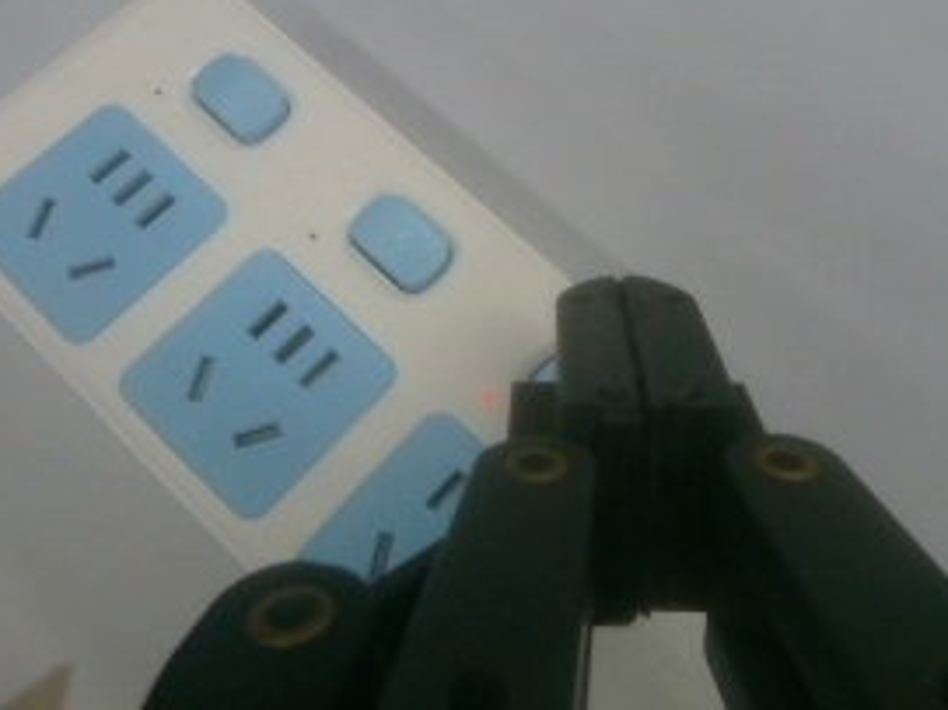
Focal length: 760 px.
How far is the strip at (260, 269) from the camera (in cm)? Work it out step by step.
Real size ≈ 6.9 cm
Opposite edges: (109, 421), (396, 134)
Size in the image = sqrt((396 - 109)^2 + (421 - 134)^2) = 406 px
Depth = focal length * real size / size in the image = 760 * 6.9 / 406 = 12.9 cm
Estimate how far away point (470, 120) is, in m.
0.18
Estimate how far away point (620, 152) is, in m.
0.18
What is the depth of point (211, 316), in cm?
12.9
